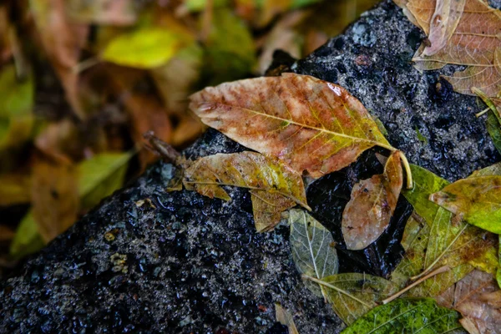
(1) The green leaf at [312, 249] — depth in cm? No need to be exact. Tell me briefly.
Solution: Depth: 24cm.
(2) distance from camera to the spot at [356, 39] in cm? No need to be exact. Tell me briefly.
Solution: 27cm or so.
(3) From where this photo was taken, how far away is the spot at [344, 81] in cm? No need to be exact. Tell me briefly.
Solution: Approximately 26cm.
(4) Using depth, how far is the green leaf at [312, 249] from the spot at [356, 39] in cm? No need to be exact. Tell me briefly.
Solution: Looks like 8cm.
